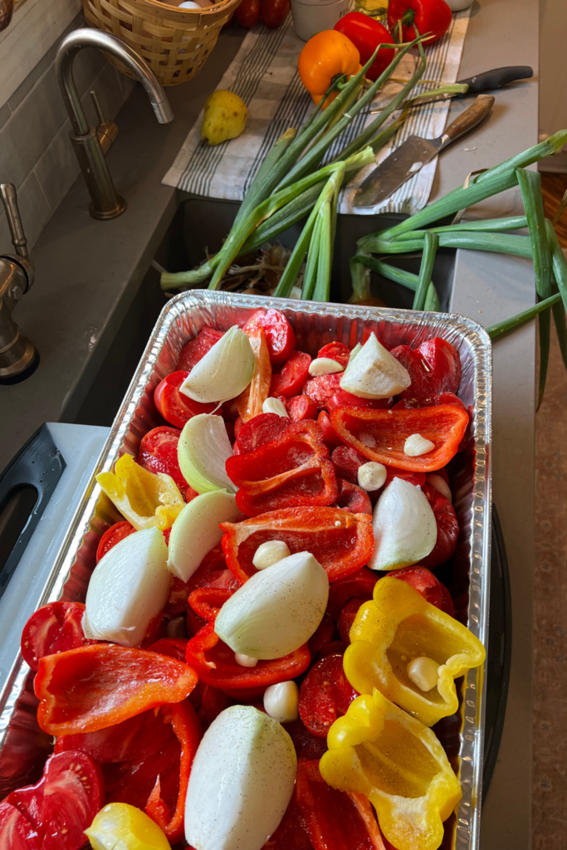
> In this image, is the knife with wooden handle at (417, 155) over 40 cm away from the camera? Format: JSON
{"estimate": true}
> Depth to the red bell pepper slice at (105, 686), please. Use centimetres. Format: JSON
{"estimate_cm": 47.0}
> Say which is nearer to the lens: the yellow bell pepper half at (404, 642) or the striped kitchen towel at (295, 104). Format: JSON
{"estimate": "yellow bell pepper half"}
> At what distance from the camera does the white onion wedge at (128, 589) appear (centimetres)? Format: JSON
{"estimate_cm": 48.0}
> the camera and the sliced tomato at (325, 696) less than 110 cm apart? Format: JSON
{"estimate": true}
> Given 40 cm, is the point at (113, 498) nearer the camera than that? Format: JSON
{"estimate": false}
> What is the distance between the yellow bell pepper half at (404, 642) and the white onion wedge at (128, 589), measured point to point (centimetres)? Format: JSON
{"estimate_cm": 18.6}
> What's the range from the camera to the point at (200, 243) (centimetres)? Format: JSON
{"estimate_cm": 108.9}
